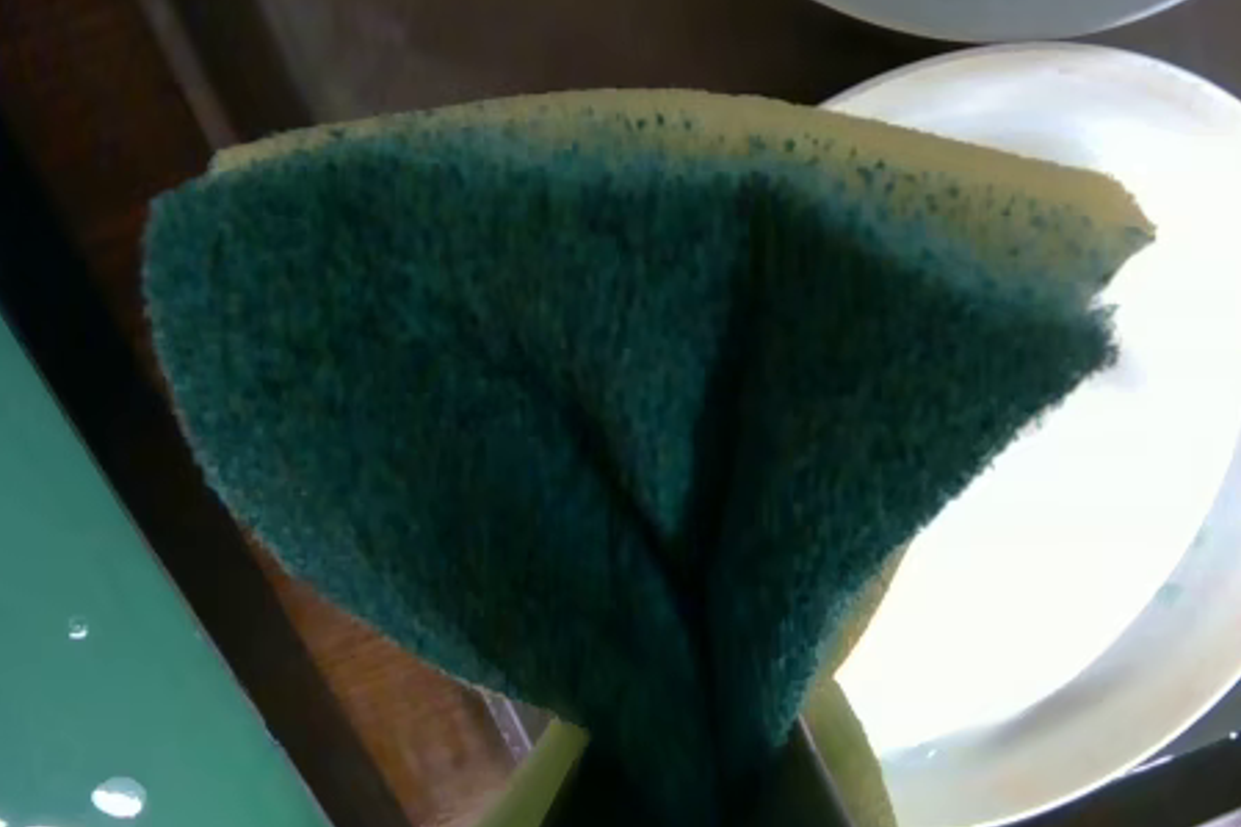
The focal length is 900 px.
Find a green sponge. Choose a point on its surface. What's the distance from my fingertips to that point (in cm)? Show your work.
Where the fingertips would meet: at (697, 723), depth ≈ 9.5 cm
Green sponge: at (609, 347), depth ≈ 6.7 cm
Forward = object depth − fingertip depth = 6.7 − 9.5 = -2.8 cm
Right of the fingertips ≈ -0.6 cm
Down from the fingertips ≈ -3.8 cm
Distance = √(forward² + right² + down²) = √((-2.8)² + (-0.6)² + (-3.8)²) = 4.8 cm
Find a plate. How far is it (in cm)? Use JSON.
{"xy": [1101, 582], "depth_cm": 23.6}
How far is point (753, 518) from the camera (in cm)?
6.9
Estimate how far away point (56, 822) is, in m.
0.199
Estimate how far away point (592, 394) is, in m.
0.068
